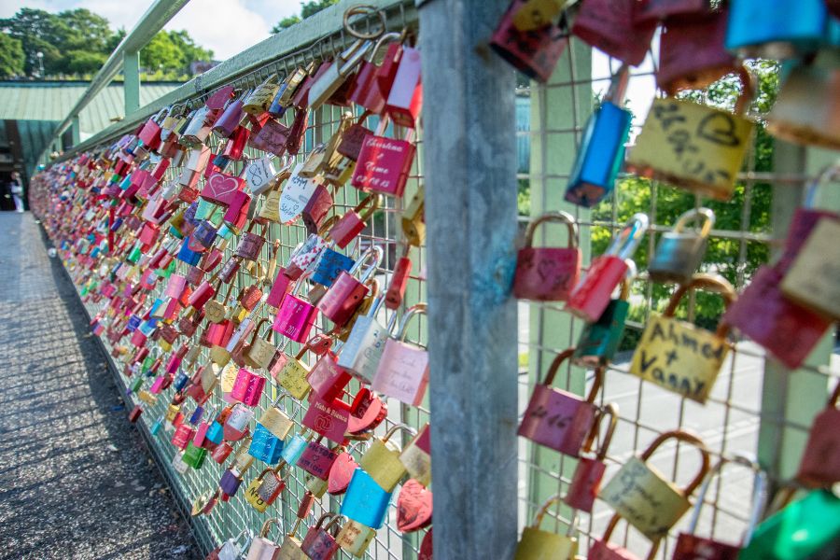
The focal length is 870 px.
Grasp planning: width of the turquoise padlock at (366,500)? Roughly is fine. Tell me briefly.
37 millimetres wide.

Determine whether the yellow padlock at (694,144) is narrower than 100 millimetres. Answer yes or no.
yes

Let me know the depth of the green padlock at (605,331). Roughly is fine. Answer in a sentence.
It's roughly 392 millimetres from the lens.

What's the as-the-crow-flies distance from the silver padlock at (682,247) to the pink padlock at (607,272)? Roughly is fine. Tell me briefly.
38 millimetres

From the camera, how far is the blue padlock at (601,147)? Roughly is fine. Tell me briefly.
Maybe 375 millimetres.

